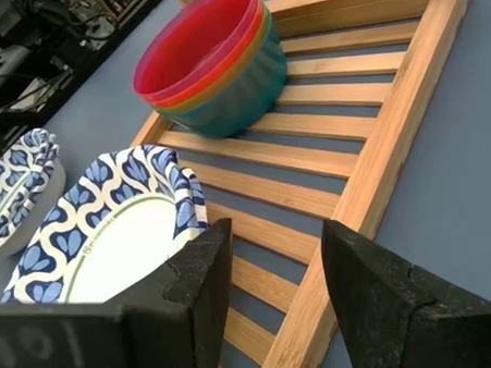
From the tips of the fingers, how far forward along the approach axis is the blue bowl at [216, 119], in m? Leave out the unit.
0.167
Give the two-axis move, ignoring depth, that centers the gripper on the blue bowl at [216, 119]. Report lengths in m.
left 0.034; up 0.001
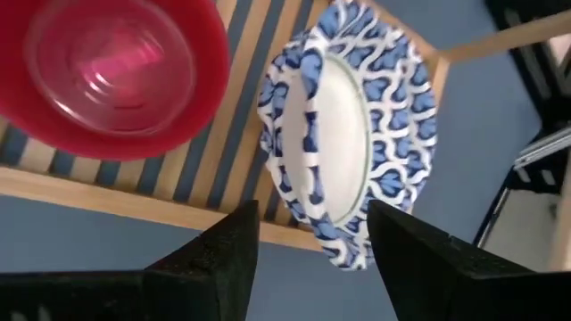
From the tips of the fingers, how far forward along the approach axis is the red bowl at [27, 108], in m? Leave out the unit.
0.041
Give the two-axis move, ignoring depth, that centers the gripper on the red bowl at [27, 108]. Report lengths in m.
left 0.135; up 0.033
